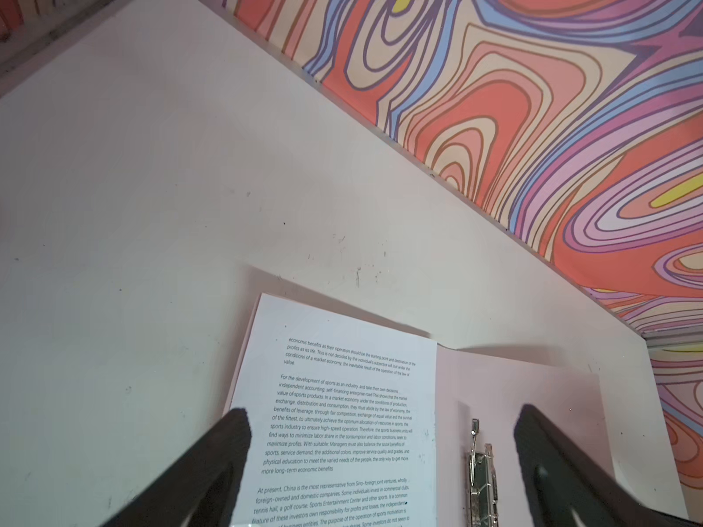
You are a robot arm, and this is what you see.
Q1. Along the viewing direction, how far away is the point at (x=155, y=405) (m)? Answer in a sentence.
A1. The camera is separated from the point at (x=155, y=405) by 0.224 metres.

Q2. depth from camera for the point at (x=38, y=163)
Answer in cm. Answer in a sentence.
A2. The estimated depth of the point at (x=38, y=163) from the camera is 23.8 centimetres.

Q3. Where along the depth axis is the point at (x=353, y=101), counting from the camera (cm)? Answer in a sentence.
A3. The point at (x=353, y=101) appears at a camera distance of 43.8 centimetres.

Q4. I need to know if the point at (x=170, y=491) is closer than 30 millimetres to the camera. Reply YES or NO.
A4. NO.

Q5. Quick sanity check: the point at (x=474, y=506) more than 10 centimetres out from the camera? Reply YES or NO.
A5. YES.

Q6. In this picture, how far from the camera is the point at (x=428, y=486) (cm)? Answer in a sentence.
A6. The point at (x=428, y=486) has a depth from the camera of 29.6 centimetres.

